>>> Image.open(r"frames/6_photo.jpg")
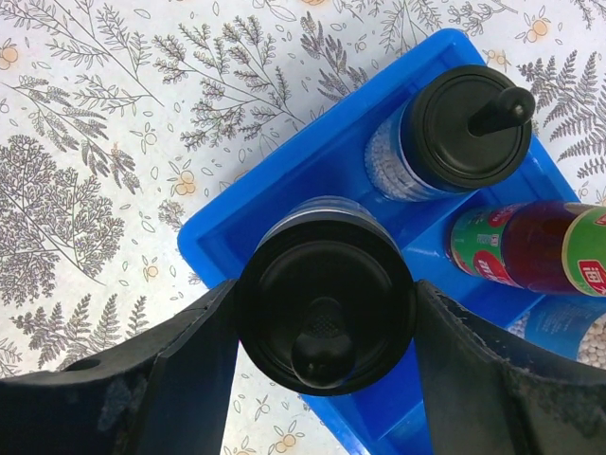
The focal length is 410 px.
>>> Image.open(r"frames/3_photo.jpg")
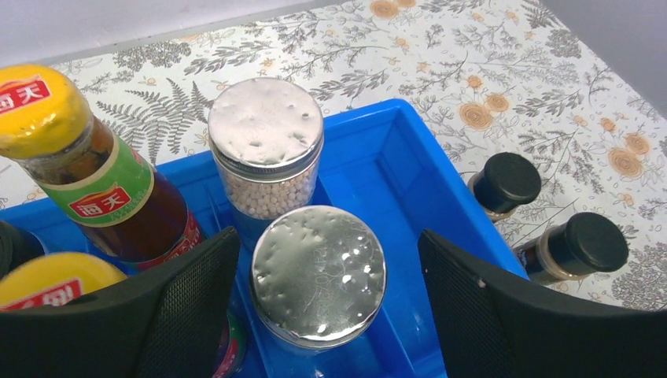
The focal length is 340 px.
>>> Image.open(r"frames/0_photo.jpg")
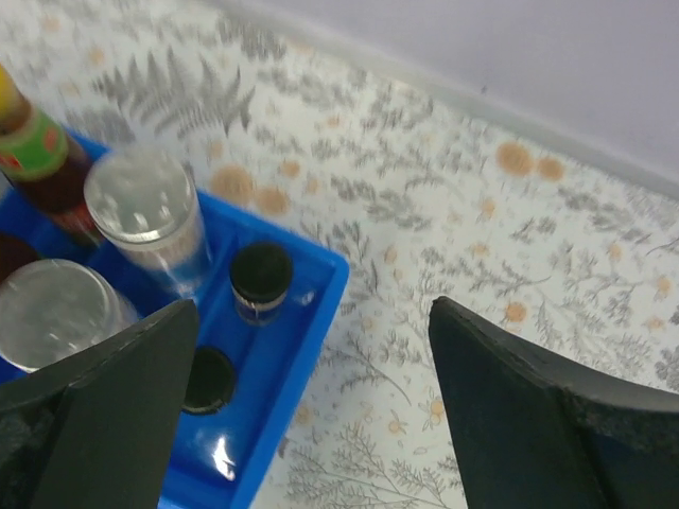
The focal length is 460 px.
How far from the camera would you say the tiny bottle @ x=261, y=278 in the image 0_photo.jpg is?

Somewhere near 292 millimetres.

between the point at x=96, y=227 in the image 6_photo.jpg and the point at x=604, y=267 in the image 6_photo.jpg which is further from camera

It's the point at x=96, y=227 in the image 6_photo.jpg.

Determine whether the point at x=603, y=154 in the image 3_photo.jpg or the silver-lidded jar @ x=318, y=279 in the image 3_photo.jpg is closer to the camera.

Should be the silver-lidded jar @ x=318, y=279 in the image 3_photo.jpg.

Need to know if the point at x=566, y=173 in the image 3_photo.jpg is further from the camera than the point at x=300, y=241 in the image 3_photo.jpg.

yes

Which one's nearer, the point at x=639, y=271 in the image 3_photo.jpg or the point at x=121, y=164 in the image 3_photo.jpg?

Should be the point at x=121, y=164 in the image 3_photo.jpg.

